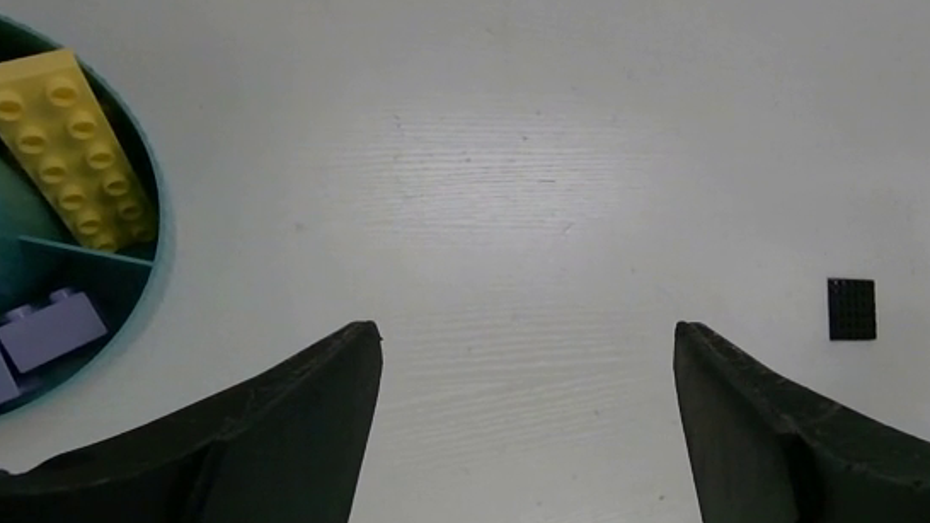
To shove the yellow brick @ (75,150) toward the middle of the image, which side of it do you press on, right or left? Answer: Left.
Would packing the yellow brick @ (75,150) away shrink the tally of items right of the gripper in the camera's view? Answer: No.
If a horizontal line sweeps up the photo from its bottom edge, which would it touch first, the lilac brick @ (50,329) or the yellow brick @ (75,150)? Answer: The lilac brick.
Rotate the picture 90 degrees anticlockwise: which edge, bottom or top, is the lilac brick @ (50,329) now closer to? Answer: Bottom.
